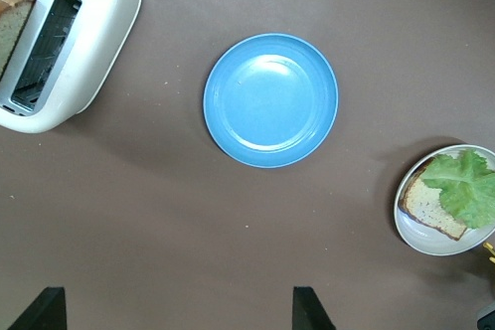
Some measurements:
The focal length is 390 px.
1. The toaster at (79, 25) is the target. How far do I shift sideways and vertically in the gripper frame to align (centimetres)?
Go 11.8 centimetres to the left and 16.8 centimetres up.
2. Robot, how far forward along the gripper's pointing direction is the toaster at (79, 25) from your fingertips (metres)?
Around 0.239 metres forward.
